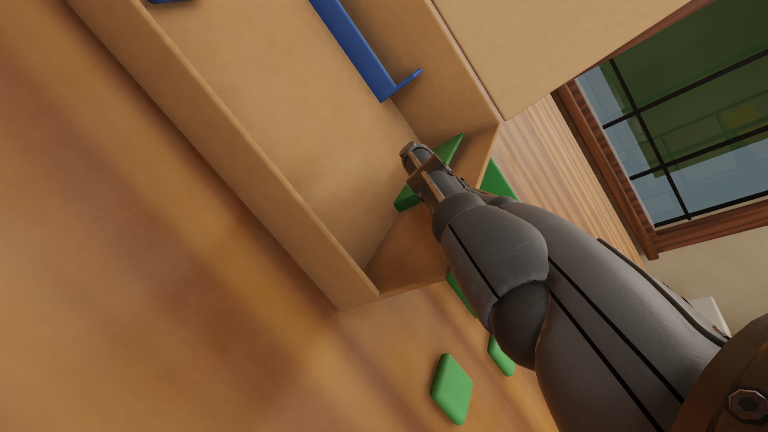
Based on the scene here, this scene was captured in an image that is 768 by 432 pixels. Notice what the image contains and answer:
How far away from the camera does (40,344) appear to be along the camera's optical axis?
0.312 ft

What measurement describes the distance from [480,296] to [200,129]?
0.383 ft

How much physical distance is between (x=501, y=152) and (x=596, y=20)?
206mm

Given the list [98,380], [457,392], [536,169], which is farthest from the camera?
[536,169]

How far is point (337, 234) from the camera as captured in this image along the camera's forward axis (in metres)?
0.183

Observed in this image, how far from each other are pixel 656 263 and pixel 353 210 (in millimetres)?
2357

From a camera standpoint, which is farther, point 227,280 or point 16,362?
point 227,280

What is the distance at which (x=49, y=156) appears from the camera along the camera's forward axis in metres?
0.111

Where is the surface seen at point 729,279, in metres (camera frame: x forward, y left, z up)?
(1.918, -1.768, -0.325)

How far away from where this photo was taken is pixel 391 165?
241 millimetres

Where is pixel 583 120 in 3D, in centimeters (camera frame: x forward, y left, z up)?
(168.5, -89.7, 42.9)

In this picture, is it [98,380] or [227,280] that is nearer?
[98,380]

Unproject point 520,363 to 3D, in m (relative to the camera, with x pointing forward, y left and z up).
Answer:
(0.077, -0.028, -0.030)

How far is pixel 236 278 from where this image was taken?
0.140 metres

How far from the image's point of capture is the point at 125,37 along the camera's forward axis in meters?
0.128

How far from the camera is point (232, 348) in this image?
130 mm

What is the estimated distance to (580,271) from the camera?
0.242ft

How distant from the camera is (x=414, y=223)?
0.196 metres

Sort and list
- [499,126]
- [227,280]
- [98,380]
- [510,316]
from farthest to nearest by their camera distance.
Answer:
[499,126], [227,280], [98,380], [510,316]

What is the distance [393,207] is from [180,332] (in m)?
0.135

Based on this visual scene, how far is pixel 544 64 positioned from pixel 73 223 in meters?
0.253

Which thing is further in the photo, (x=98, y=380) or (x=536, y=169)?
(x=536, y=169)

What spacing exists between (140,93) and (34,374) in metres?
0.096
